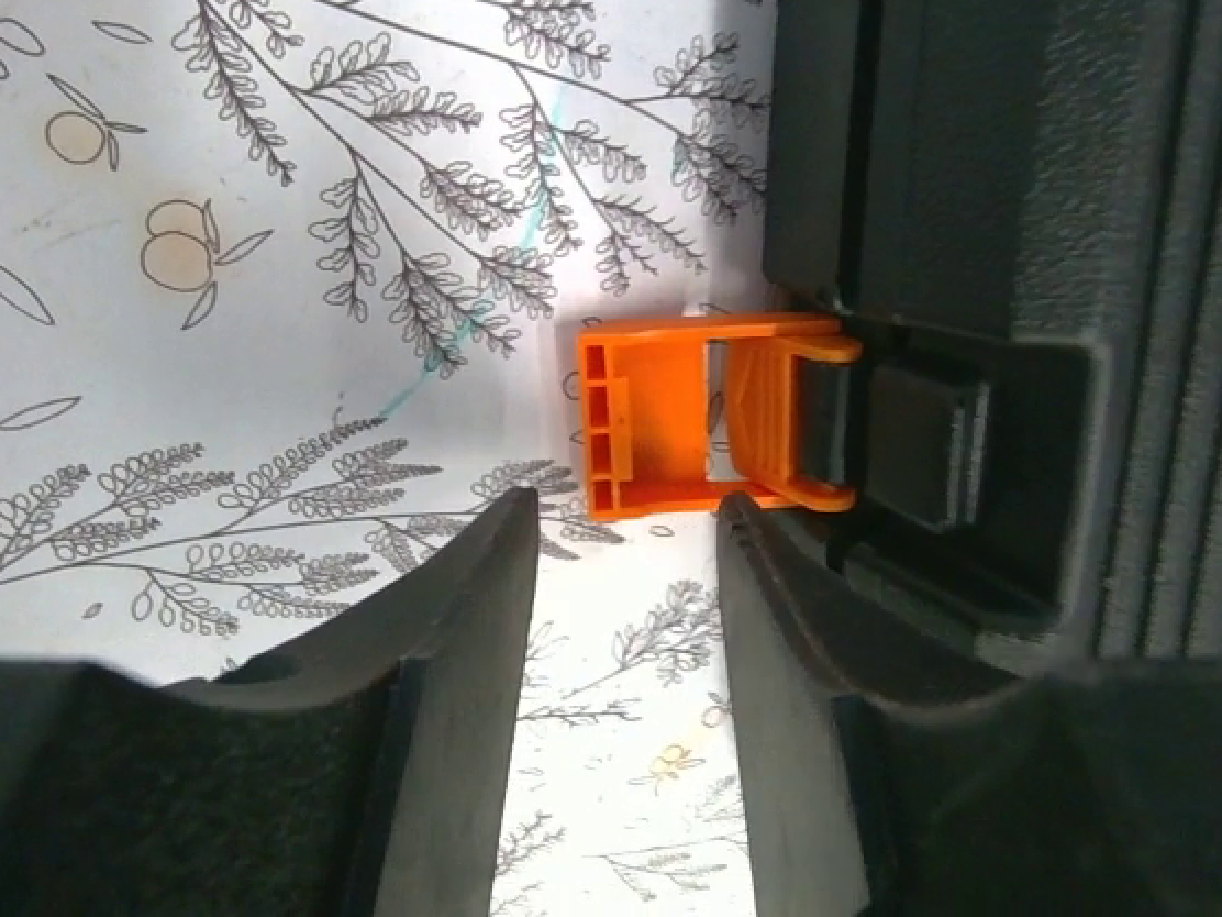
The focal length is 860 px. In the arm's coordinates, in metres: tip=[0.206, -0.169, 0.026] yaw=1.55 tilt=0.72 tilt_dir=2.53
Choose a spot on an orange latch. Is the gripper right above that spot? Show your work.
Orange latch: at (642, 366)
Going straight down, the gripper lands at: (604, 489)
Error right in the picture: about 0.010 m
Error up in the picture: about 0.021 m
Picture right, in the arm's axes = (cos(yaw), sin(yaw)) = (cos(1.55), sin(1.55)) = (0.021, 1.000)
Picture up, in the arm's axes = (-sin(yaw), cos(yaw)) = (-1.000, 0.021)
Move = error right * picture right + error up * picture up = 0.010 * (0.021, 1.000) + 0.021 * (-1.000, 0.021) = (-0.021, 0.010) m
Goal = tip + move = (0.206, -0.169) + (-0.021, 0.010) = (0.185, -0.159) m
Distance to move = sqrt((-0.021)^2 + 0.010^2) = 0.023 m
Lined up (within 0.02 m)? 0.023 >= 0.02, so no
